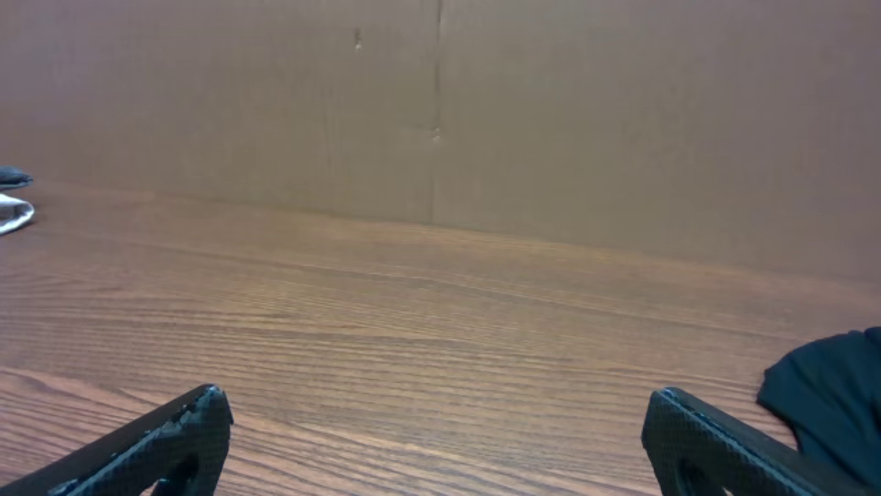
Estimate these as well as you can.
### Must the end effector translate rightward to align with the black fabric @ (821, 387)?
yes

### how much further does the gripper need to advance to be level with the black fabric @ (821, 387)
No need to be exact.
That'd be 8 inches.

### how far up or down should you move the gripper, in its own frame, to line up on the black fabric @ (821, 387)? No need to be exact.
It's 7 inches down in the gripper's frame.

